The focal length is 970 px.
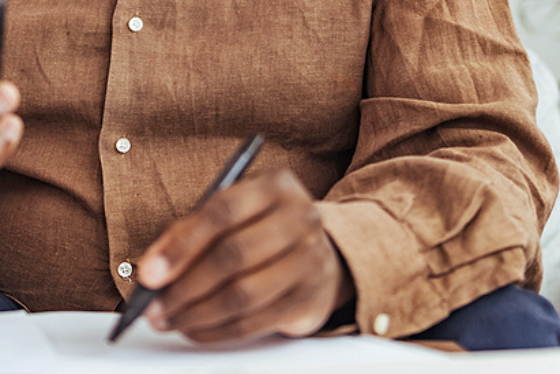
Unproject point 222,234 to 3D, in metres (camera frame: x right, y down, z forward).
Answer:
(-0.03, 0.03, 0.53)

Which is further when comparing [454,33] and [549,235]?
[549,235]

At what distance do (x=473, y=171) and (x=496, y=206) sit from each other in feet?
0.13

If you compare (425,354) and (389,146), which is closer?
(425,354)

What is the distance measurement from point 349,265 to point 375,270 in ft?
0.07

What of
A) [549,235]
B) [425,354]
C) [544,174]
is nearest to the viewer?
[425,354]

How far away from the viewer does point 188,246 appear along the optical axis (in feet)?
1.70

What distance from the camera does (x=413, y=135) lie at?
86cm

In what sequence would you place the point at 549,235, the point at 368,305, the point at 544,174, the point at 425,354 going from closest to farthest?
the point at 425,354 < the point at 368,305 < the point at 544,174 < the point at 549,235

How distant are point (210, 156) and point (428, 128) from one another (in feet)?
0.73

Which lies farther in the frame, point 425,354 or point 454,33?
point 454,33

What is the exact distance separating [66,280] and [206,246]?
47 centimetres

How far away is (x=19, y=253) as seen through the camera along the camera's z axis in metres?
0.97

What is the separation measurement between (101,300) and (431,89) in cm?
38

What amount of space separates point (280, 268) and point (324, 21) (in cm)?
46

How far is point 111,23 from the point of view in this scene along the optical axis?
3.20 feet

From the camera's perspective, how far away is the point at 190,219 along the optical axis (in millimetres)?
524

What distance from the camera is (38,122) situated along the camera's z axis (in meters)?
0.99

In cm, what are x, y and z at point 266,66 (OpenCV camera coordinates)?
(-1, -12, 95)

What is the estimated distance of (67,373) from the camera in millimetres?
407

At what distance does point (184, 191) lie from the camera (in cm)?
95

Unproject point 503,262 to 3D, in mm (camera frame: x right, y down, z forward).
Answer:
(151, 51, 690)

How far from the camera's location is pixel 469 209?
697 mm
